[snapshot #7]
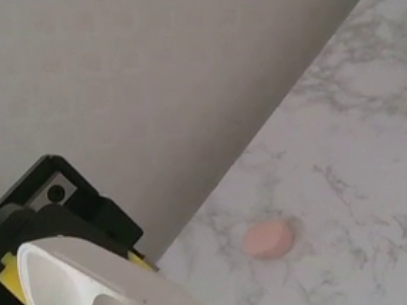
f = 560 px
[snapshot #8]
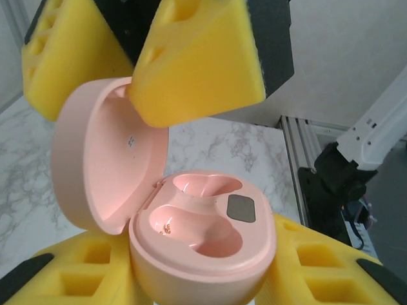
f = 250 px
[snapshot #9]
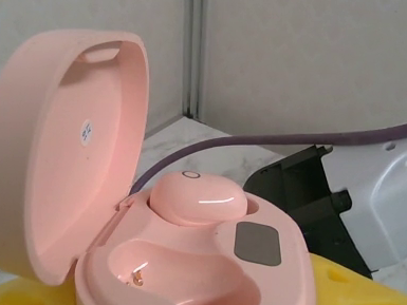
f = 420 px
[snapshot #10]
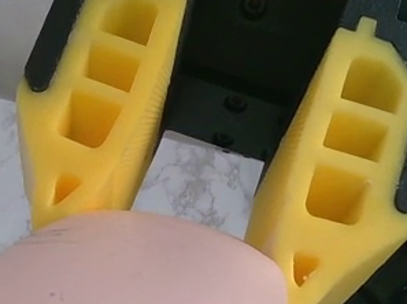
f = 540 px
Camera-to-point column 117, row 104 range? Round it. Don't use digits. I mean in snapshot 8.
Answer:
Seven centimetres.
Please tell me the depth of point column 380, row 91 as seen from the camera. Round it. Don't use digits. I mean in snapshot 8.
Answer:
Sixty-nine centimetres.
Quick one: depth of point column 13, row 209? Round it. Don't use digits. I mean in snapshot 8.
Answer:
Forty-three centimetres.
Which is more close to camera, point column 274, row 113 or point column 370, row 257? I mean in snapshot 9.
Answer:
Point column 370, row 257.
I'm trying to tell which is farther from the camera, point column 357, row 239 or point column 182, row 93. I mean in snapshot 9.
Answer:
Point column 182, row 93.
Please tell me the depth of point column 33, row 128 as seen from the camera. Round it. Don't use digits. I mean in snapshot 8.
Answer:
Fifty-eight centimetres.
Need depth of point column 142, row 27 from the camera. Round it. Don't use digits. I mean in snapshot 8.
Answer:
Fourteen centimetres.
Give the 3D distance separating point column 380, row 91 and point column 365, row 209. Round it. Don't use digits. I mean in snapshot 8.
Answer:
Thirty-seven centimetres.
